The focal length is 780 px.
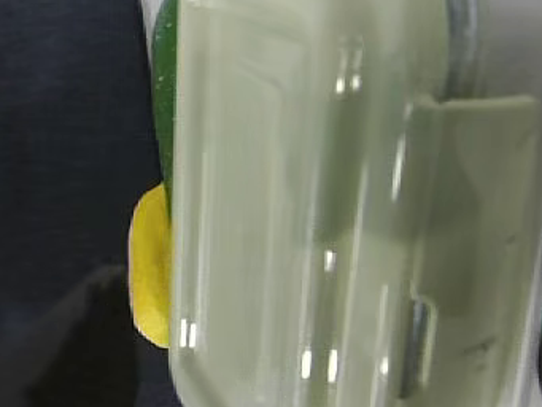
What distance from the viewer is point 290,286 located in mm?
147

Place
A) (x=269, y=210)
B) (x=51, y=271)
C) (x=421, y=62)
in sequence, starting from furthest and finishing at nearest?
(x=51, y=271)
(x=269, y=210)
(x=421, y=62)

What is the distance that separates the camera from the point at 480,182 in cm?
12.5

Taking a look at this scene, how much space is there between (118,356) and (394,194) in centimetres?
4.7

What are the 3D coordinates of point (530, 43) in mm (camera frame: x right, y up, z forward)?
(45, 27, 130)

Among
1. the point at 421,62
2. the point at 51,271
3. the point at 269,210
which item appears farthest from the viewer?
the point at 51,271

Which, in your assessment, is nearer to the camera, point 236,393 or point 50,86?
point 236,393

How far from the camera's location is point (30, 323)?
1.195ft

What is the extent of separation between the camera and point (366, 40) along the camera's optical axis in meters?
0.120

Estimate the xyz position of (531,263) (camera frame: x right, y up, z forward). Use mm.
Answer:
(50, -12, 148)

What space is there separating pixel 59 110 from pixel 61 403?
306mm

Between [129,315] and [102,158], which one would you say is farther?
[102,158]

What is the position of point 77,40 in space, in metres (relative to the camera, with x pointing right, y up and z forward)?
(-0.097, 0.082, 0.397)

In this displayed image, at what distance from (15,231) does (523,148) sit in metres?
0.281

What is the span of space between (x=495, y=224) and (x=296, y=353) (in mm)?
44

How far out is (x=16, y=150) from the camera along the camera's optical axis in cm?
36.9

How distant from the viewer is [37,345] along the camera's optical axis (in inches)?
3.75

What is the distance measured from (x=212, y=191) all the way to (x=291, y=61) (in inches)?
2.06

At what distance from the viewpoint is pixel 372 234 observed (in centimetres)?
12.7

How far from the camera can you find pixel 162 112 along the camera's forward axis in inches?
10.52

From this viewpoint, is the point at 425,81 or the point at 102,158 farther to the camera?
the point at 102,158

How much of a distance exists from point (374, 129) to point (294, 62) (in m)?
0.024

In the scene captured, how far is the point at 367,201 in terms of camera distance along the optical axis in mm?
126
